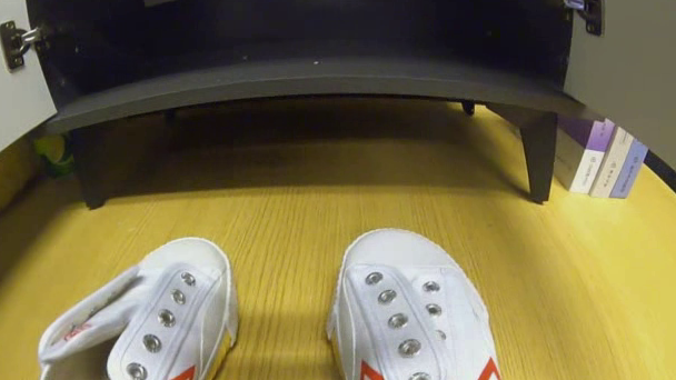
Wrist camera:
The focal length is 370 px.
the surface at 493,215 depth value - 12.0 inches
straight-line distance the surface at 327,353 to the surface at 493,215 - 8.3 inches
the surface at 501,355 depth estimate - 7.1 inches
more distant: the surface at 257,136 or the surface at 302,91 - the surface at 257,136
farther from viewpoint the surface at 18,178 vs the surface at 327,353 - the surface at 18,178
